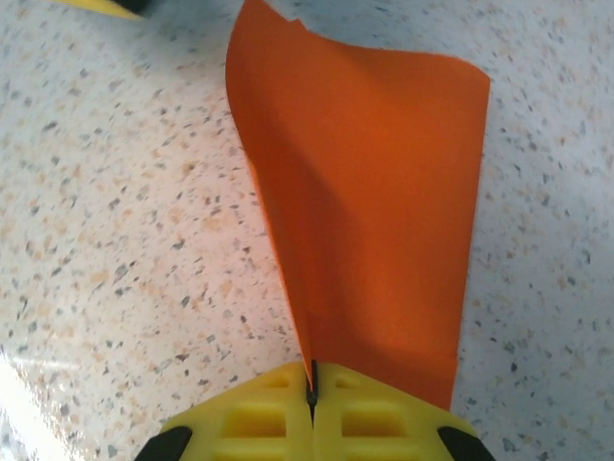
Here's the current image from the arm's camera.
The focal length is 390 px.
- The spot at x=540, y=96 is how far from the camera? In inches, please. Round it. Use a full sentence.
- Along the camera's viewing axis, the spot at x=540, y=96 is 6 inches out.
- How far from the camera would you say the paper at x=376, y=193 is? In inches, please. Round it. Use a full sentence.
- Along the camera's viewing axis, the paper at x=376, y=193 is 5 inches out.
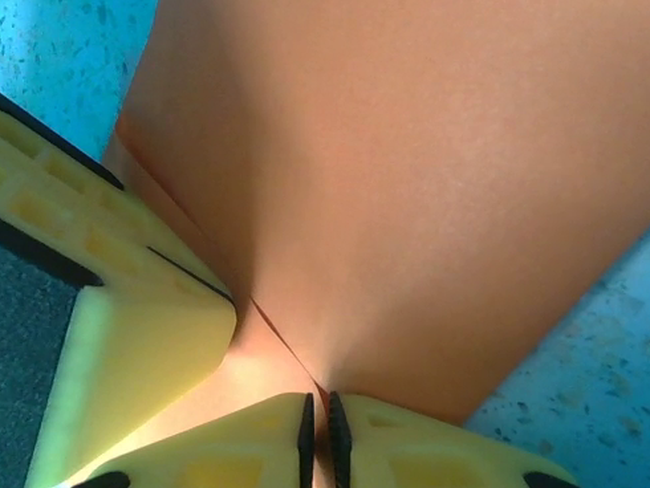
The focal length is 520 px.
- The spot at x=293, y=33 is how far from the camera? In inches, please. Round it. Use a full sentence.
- Along the camera's viewing axis, the spot at x=293, y=33 is 4 inches out.
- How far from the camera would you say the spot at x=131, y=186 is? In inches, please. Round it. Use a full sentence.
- Along the camera's viewing axis, the spot at x=131, y=186 is 5 inches out.
